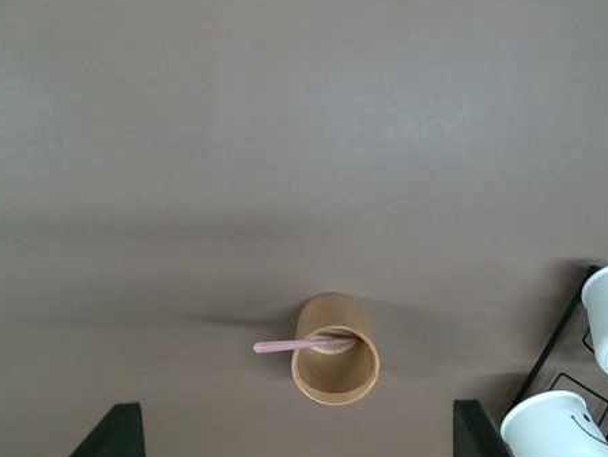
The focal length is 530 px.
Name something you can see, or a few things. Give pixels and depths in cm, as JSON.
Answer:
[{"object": "chopstick", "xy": [291, 346], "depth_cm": 47.1}, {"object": "brown cup", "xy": [338, 366], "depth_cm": 57.3}]

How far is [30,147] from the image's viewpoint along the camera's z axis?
60.1cm

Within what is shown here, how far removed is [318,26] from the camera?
1.879ft

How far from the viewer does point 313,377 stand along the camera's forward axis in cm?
53.6

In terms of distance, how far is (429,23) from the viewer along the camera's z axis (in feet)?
1.867

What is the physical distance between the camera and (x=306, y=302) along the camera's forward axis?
0.618 metres

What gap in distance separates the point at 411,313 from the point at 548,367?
0.588 ft

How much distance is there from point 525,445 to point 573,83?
1.292 feet

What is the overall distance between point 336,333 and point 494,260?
20.3 cm

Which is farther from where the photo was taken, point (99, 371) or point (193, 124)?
point (99, 371)

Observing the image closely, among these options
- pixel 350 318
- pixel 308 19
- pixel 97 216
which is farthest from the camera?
pixel 97 216

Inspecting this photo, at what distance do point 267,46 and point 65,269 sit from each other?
34.2cm

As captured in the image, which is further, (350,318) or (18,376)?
(18,376)

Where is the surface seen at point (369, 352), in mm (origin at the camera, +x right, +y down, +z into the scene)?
(65, 123, 519)

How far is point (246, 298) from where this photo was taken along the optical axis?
619 millimetres

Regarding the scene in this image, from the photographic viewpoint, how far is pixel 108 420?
14.1cm

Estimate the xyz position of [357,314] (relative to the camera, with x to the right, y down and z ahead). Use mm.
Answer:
(56, 90, 548)

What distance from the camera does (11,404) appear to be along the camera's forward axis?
0.644 metres
